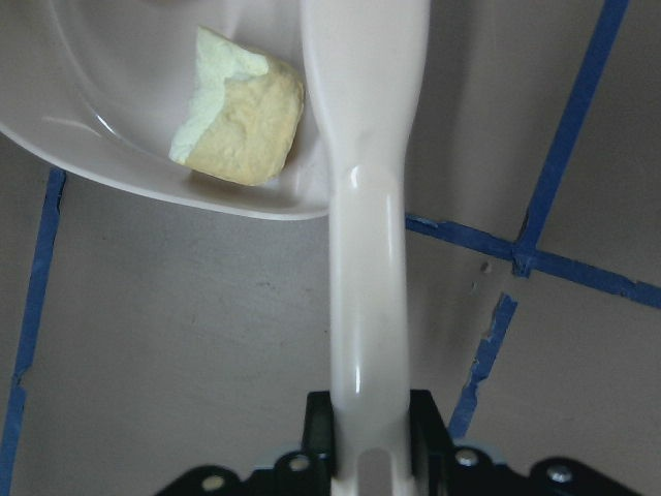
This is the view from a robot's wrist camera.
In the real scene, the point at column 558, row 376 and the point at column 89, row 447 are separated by 26.3 cm, point to point.
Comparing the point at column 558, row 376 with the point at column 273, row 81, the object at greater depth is the point at column 558, row 376.
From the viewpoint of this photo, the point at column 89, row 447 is 27.7 cm away.
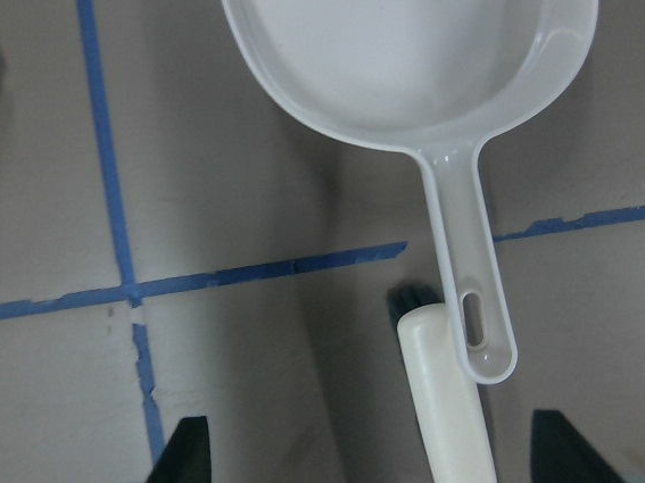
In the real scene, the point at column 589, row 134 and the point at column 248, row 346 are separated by 27.7 cm, point to point.
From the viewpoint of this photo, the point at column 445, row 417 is 31.2 cm away.
